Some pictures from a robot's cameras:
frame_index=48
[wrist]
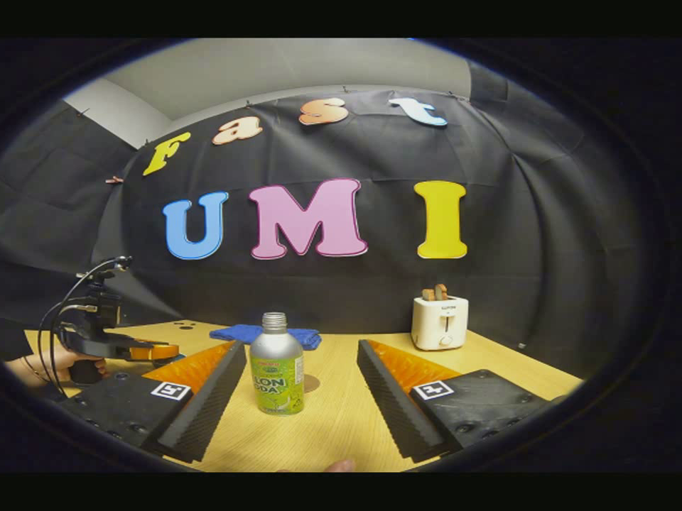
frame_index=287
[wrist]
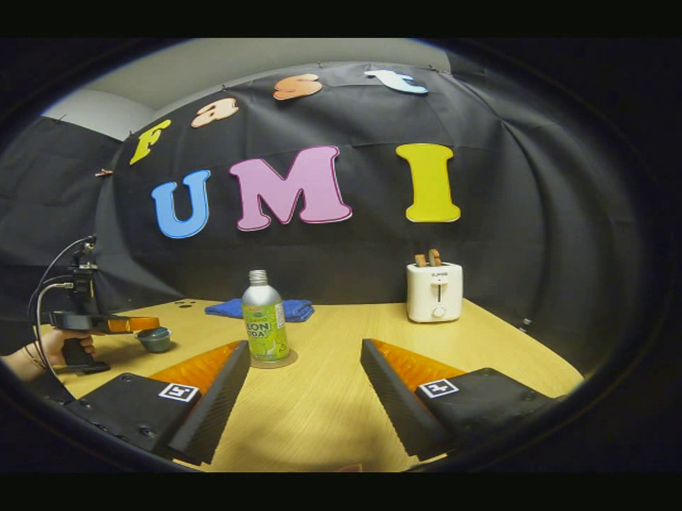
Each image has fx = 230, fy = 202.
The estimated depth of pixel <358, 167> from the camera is 27.5 inches.
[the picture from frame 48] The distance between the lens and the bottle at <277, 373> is 9.7 inches.
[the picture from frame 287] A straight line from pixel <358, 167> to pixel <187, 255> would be 28.9 inches long.
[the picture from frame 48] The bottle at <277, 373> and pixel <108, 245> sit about 53.3 inches from each other.
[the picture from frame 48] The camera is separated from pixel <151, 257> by 31.0 inches.
